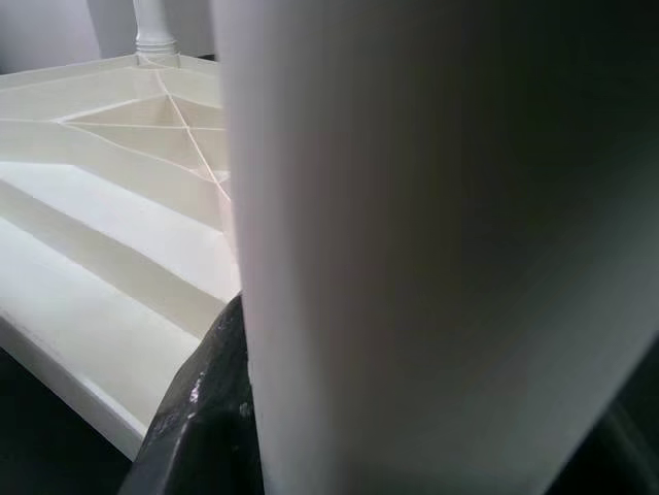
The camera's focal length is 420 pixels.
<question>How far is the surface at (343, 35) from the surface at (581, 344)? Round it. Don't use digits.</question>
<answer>five centimetres</answer>
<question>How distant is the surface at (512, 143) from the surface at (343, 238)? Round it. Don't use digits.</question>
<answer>two centimetres</answer>
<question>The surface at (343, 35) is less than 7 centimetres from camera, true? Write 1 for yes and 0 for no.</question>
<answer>1</answer>
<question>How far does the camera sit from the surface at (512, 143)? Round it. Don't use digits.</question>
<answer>four centimetres</answer>
